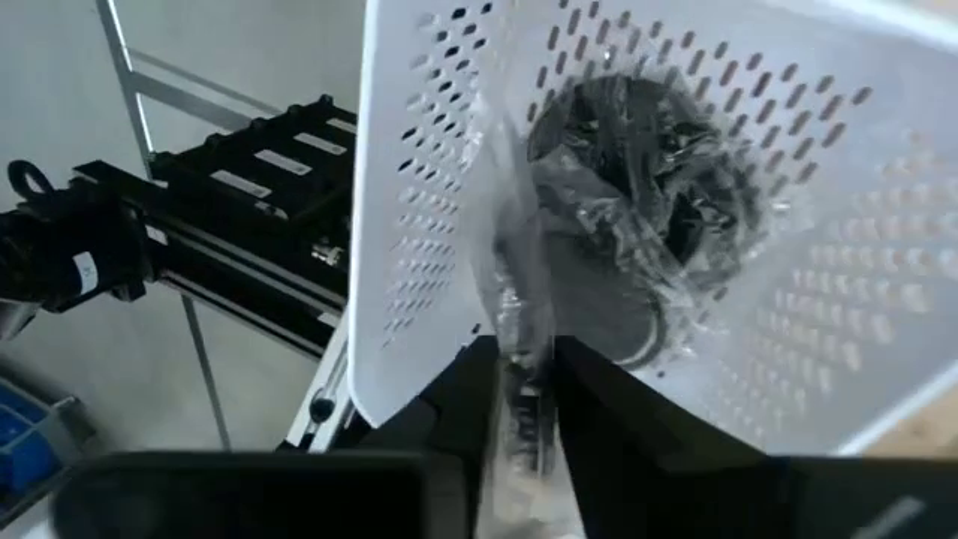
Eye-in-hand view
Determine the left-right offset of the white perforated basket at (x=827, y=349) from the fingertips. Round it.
9 cm right.
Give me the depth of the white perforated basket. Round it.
14 cm.
